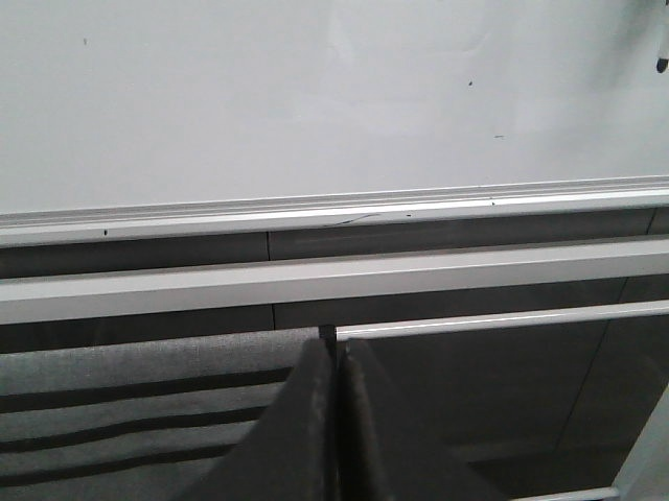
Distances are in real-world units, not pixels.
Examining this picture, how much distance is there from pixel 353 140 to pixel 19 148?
16.2cm

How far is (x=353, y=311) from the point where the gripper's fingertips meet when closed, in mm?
228

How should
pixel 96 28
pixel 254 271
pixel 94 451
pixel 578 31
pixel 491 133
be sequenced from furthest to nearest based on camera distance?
pixel 94 451 → pixel 254 271 → pixel 491 133 → pixel 578 31 → pixel 96 28

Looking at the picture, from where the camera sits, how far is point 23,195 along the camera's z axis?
26.4 centimetres

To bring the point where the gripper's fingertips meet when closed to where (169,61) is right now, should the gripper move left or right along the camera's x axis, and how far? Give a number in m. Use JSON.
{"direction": "left", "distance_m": 0.074}

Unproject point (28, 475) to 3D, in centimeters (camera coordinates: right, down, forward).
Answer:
(-22.6, 18.2, 38.3)

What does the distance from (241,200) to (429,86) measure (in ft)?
0.375

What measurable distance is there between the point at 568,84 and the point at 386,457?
0.802ft

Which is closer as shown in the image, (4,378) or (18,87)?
(18,87)

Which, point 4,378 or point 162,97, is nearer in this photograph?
point 162,97

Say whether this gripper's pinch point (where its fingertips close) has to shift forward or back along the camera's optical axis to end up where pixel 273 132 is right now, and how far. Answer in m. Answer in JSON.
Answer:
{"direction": "forward", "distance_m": 0.142}

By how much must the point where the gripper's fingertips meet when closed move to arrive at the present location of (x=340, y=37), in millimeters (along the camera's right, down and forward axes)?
(3, -121, 119)

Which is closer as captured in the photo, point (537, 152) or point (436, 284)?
point (537, 152)

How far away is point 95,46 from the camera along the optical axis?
227mm

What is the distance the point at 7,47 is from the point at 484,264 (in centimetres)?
27.1

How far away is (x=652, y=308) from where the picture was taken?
0.371 meters

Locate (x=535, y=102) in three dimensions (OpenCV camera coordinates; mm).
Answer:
(103, -65, 266)

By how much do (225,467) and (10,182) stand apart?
0.249 m

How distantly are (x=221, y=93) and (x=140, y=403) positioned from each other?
227 millimetres

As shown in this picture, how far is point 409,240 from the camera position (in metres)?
0.318

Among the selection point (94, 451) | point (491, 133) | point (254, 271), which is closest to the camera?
point (491, 133)

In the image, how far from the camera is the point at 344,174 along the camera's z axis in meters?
0.278

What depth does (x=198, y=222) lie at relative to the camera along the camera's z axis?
0.279 m

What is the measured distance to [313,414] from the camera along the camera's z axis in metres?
0.080

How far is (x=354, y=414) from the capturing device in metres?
0.085

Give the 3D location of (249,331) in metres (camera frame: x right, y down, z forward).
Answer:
(-0.056, 0.067, 0.339)

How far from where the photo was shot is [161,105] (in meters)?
0.245
